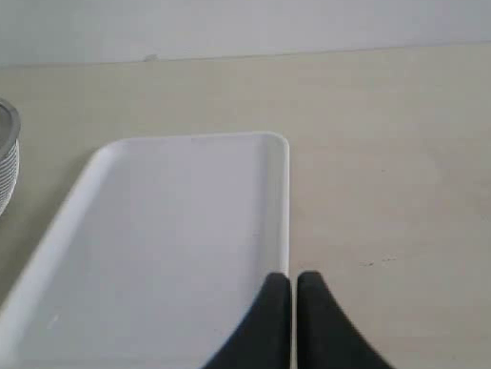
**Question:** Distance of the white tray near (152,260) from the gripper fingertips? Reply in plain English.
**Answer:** The straight-line distance between the gripper tips and the white tray is 29.0 centimetres.

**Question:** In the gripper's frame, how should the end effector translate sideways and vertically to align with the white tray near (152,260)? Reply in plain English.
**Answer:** The alignment correction needed for the white tray near (152,260) in gripper coordinates is 11.4 centimetres to the left and 12.4 centimetres down.

